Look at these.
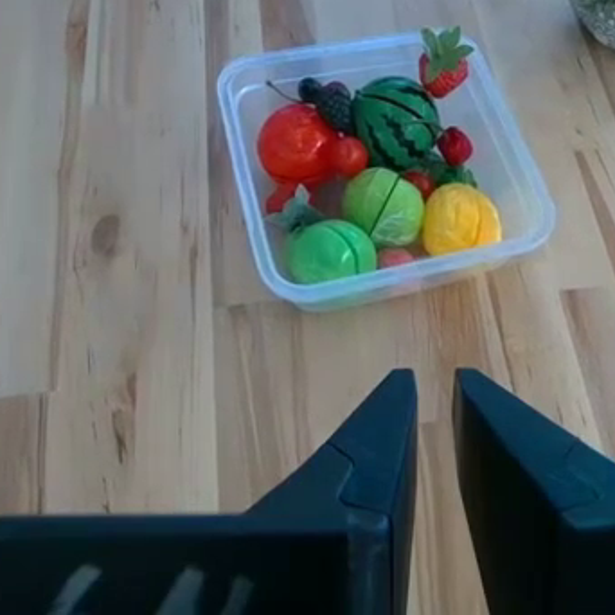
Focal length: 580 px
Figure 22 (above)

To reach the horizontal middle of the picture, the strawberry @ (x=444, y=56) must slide left.
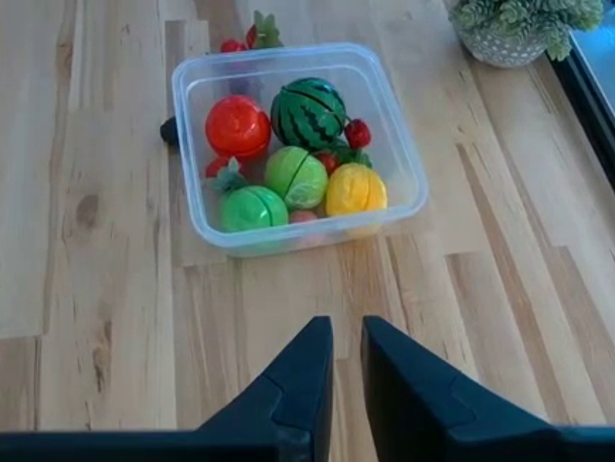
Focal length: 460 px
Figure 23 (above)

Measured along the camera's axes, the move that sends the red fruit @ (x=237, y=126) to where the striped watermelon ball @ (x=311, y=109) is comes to 0.06 m right, 0.01 m up and 0.02 m back.
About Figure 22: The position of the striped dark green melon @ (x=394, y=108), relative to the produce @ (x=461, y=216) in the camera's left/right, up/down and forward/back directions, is 0.04 m left, 0.07 m up and 0.01 m forward.
